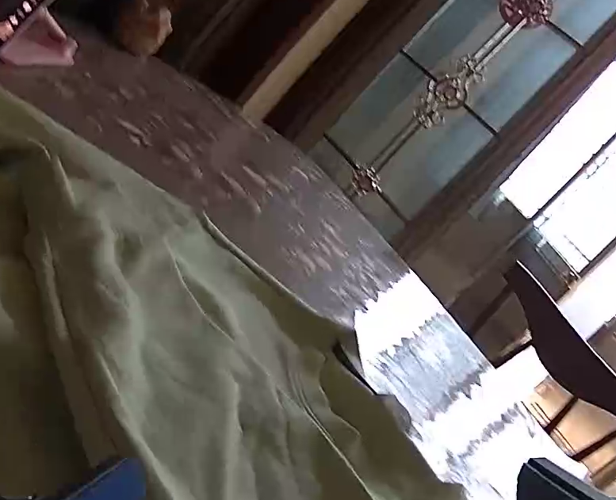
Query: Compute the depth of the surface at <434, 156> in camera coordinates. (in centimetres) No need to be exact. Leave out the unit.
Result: 278
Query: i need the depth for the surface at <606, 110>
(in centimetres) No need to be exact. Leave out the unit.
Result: 240
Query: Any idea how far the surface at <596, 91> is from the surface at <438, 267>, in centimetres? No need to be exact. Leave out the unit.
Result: 113
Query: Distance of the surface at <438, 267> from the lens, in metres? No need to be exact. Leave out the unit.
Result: 2.69
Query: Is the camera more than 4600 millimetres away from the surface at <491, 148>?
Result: No.
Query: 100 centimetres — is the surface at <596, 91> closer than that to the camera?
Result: No.
